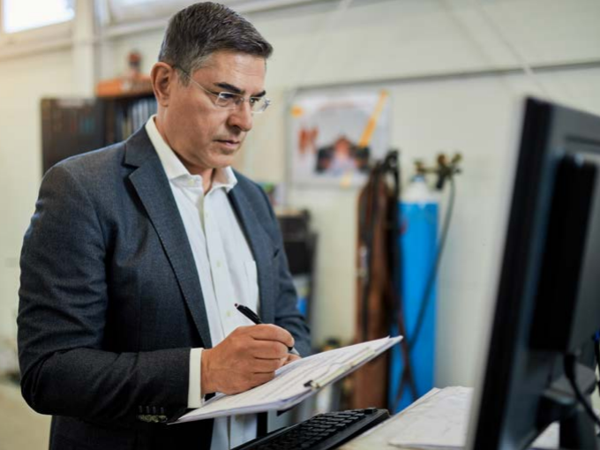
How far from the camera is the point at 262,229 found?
1.47 m

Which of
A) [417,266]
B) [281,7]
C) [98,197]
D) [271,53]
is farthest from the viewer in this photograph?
[281,7]

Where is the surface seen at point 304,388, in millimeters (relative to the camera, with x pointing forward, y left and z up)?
(749, -6, -208)

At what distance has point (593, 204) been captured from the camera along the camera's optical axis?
596 mm

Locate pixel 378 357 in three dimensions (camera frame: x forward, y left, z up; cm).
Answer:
(291, -39, -66)

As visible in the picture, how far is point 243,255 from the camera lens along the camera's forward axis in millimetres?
1366

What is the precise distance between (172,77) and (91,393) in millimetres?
663

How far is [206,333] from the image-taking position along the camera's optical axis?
1164 millimetres

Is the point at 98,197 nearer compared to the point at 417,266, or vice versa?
the point at 98,197

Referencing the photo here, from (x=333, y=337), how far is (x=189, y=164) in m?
2.31

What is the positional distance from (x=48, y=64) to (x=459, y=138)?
10.6 ft

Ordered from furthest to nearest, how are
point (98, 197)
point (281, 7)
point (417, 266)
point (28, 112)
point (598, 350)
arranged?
1. point (28, 112)
2. point (281, 7)
3. point (417, 266)
4. point (98, 197)
5. point (598, 350)

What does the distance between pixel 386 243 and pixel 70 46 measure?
293 cm

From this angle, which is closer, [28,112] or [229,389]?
[229,389]

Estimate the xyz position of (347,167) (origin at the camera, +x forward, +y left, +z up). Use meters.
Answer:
(3.34, -0.27, 0.33)

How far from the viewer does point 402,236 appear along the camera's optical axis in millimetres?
2891

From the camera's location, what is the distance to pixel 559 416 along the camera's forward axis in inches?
28.0

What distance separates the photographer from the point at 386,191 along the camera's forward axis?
2939mm

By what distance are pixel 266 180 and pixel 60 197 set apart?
267 cm

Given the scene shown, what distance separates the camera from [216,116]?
4.07 ft

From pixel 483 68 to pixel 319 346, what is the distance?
1791 millimetres

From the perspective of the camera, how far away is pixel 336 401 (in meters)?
3.15
